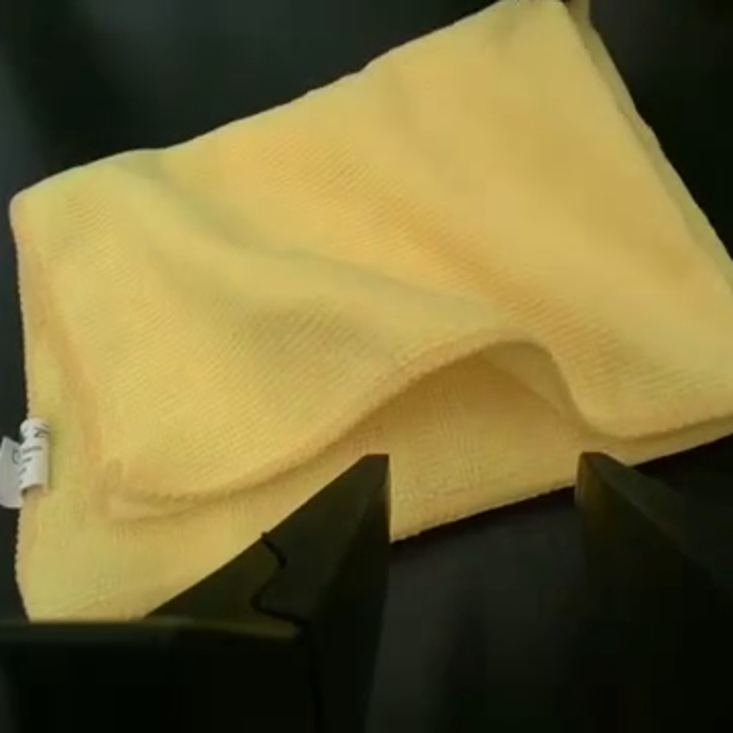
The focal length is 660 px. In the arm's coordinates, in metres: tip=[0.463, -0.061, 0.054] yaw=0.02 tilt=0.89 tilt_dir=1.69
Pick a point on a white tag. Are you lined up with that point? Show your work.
White tag: at (25, 457)
Going straight down, the gripper lands at: (499, 565)
Error right in the image ≈ -0.119 m
Error up in the image ≈ 0.027 m
Image right, in the arm's axes = (cos(yaw), sin(yaw)) = (cos(0.02), sin(0.02)) = (1.000, 0.020)
Image up, in the arm's axes = (-sin(yaw), cos(yaw)) = (-0.020, 1.000)
Move = error right * image right + error up * image up = -0.119 * (1.000, 0.020) + 0.027 * (-0.020, 1.000) = (-0.120, 0.025) m
Target = tip + move = (0.463, -0.061) + (-0.120, 0.025) = (0.343, -0.036) m
Length of the move = sqrt((-0.120)^2 + 0.025^2) = 0.123 m
Lined up (within 0.02 m)? 0.123 >= 0.02, so no
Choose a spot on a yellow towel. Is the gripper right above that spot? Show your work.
Yellow towel: at (410, 273)
Going straight down, the gripper lands at: (499, 565)
Error right in the image ≈ -0.018 m
Error up in the image ≈ 0.065 m
Image right, in the arm's axes = (cos(yaw), sin(yaw)) = (cos(0.02), sin(0.02)) = (1.000, 0.020)
Image up, in the arm's axes = (-sin(yaw), cos(yaw)) = (-0.020, 1.000)
Move = error right * image right + error up * image up = -0.018 * (1.000, 0.020) + 0.065 * (-0.020, 1.000) = (-0.019, 0.065) m
Target = tip + move = (0.463, -0.061) + (-0.019, 0.065) = (0.444, 0.004) m
Length of the move = sqrt((-0.019)^2 + 0.065^2) = 0.068 m
Lined up (within 0.02 m)? 0.068 >= 0.02, so no
